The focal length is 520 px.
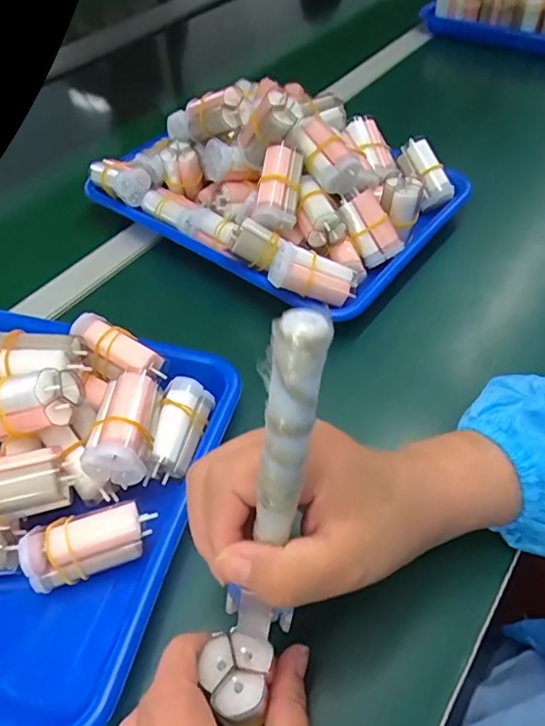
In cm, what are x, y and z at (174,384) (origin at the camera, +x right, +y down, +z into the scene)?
(-6.8, 1.5, 35.7)

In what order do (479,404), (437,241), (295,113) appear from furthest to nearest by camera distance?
1. (437,241)
2. (295,113)
3. (479,404)

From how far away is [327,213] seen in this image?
42.3 cm

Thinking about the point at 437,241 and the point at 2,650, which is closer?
the point at 2,650

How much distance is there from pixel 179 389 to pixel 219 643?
0.543ft

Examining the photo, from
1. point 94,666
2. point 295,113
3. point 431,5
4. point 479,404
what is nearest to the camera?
point 94,666

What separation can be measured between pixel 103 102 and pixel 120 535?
6.636 ft

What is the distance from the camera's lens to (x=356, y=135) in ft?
1.639

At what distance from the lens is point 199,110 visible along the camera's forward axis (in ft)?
1.546

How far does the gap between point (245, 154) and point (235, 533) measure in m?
0.373

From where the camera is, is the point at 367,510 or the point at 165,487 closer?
the point at 367,510

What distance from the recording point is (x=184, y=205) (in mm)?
499

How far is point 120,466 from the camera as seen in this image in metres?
0.298

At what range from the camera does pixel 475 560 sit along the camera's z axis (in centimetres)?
31.4

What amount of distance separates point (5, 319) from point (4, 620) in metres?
0.229

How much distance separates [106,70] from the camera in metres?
1.793

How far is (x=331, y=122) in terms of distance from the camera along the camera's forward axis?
0.494m

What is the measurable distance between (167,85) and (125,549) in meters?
1.812

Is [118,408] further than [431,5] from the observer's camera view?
No

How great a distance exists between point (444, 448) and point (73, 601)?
0.230 meters

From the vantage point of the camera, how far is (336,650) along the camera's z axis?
0.309m

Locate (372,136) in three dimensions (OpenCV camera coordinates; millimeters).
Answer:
(97, -221, 508)

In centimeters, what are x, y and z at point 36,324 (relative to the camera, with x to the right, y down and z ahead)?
(-18.7, -3.1, 41.3)
